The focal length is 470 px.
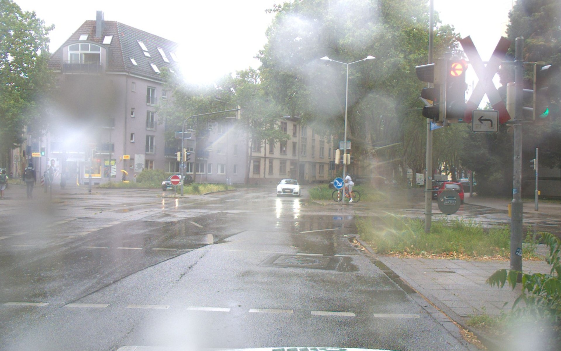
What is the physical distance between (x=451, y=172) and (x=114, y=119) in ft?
166

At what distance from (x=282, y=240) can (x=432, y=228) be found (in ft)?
11.9

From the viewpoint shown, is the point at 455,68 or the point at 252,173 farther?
the point at 252,173

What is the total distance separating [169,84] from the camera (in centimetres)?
5365

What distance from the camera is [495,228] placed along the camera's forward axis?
10015 mm

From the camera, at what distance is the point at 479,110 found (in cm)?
701

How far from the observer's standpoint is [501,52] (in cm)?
703

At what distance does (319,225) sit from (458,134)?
67.8ft

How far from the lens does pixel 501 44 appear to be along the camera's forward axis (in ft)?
23.1

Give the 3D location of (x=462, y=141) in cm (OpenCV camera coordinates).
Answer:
(270, -45, 716)

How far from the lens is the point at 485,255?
361 inches

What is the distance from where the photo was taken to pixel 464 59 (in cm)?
704

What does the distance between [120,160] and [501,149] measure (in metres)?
39.0

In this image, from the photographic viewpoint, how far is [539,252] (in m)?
10.0

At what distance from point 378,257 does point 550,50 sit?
4.31 metres

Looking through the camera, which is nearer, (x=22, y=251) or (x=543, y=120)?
(x=543, y=120)

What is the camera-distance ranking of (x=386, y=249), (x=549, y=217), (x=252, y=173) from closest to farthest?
(x=549, y=217) → (x=386, y=249) → (x=252, y=173)

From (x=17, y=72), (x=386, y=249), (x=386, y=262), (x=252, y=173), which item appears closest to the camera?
(x=386, y=262)

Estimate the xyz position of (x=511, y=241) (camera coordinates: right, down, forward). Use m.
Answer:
(4.73, 1.37, 9.85)

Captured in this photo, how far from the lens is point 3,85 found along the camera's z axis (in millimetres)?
33857

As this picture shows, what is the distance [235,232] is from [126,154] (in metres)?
44.4

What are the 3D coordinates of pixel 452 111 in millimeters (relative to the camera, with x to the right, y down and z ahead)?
(2406, -837, 6788)

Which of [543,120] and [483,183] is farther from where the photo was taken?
[483,183]
